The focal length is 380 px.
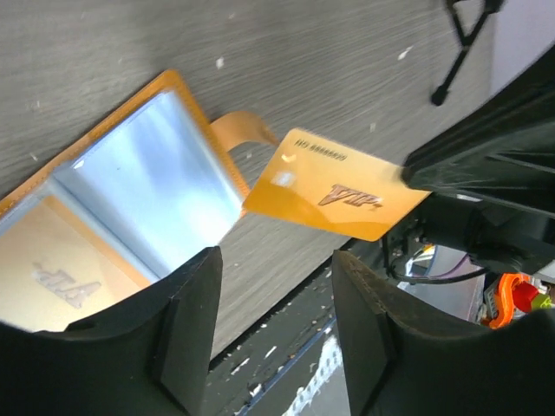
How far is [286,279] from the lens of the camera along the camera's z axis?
1.034 ft

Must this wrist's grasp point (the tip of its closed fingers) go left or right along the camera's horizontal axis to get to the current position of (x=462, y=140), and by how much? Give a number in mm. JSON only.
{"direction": "right", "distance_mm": 82}

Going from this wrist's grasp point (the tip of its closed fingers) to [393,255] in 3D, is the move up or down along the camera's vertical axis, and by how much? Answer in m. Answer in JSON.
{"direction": "down", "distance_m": 0.036}

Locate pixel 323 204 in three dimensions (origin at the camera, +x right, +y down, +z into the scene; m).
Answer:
(0.022, -0.001, 0.184)

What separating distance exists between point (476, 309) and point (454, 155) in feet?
2.513

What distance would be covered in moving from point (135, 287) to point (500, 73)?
0.656m

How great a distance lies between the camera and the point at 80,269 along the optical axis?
0.184 meters

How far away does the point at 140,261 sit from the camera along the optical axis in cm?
20.4

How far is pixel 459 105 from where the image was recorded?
51.0 cm

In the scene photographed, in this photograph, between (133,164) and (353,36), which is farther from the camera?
(353,36)

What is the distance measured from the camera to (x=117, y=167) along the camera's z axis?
18.4 centimetres

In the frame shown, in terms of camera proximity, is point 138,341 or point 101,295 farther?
point 101,295

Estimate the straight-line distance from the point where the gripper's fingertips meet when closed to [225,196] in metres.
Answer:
0.097

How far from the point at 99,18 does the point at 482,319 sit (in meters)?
0.924

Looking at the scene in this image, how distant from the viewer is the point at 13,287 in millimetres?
166

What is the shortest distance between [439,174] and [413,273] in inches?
14.08

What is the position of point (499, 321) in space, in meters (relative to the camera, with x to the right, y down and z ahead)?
(0.489, 0.251, 0.813)

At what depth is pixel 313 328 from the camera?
358 mm

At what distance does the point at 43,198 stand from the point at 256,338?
7.64 inches

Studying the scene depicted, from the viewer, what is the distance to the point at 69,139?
17.6 cm

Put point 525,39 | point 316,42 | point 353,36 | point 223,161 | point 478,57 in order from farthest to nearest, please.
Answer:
point 525,39
point 478,57
point 353,36
point 316,42
point 223,161

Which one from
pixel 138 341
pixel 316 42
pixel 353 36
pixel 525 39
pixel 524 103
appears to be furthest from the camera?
pixel 525 39

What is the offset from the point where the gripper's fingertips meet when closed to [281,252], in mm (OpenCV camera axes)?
(5, 17, 154)

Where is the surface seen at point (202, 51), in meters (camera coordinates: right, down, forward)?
(-0.043, -0.090, 0.216)

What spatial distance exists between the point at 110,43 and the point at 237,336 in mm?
213

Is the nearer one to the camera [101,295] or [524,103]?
[524,103]

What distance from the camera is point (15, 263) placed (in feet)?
0.540
